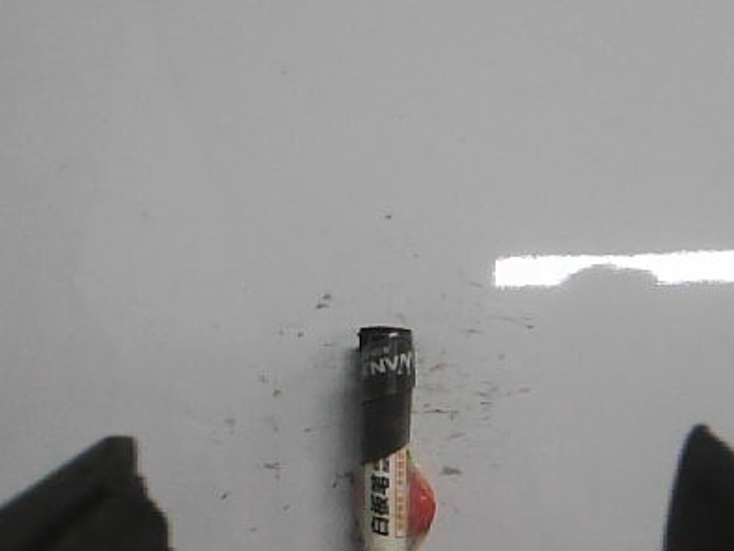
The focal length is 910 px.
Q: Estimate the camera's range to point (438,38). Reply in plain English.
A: The distance between the lens and point (438,38) is 35.4 cm.
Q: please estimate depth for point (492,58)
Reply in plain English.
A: From the lens, point (492,58) is about 35.3 cm away.
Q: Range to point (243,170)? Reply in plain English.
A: Looking through the camera, point (243,170) is about 35.7 cm away.
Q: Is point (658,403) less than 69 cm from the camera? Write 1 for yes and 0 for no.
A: 1
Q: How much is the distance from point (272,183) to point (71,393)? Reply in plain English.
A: The distance separating point (272,183) and point (71,393) is roughly 11.1 cm.
